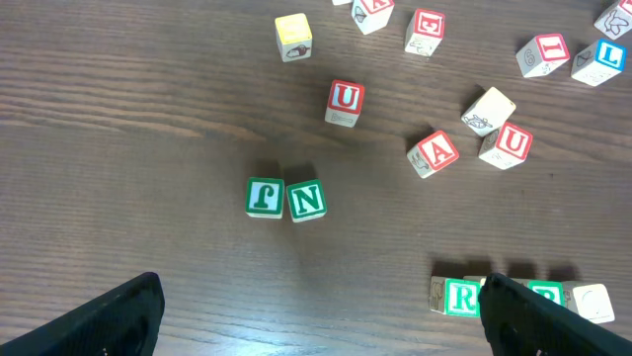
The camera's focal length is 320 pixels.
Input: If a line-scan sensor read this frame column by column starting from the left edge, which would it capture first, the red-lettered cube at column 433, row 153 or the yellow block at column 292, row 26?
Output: the yellow block
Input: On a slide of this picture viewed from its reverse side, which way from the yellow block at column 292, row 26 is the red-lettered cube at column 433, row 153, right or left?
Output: left
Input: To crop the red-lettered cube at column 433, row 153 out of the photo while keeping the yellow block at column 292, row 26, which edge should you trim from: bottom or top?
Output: bottom
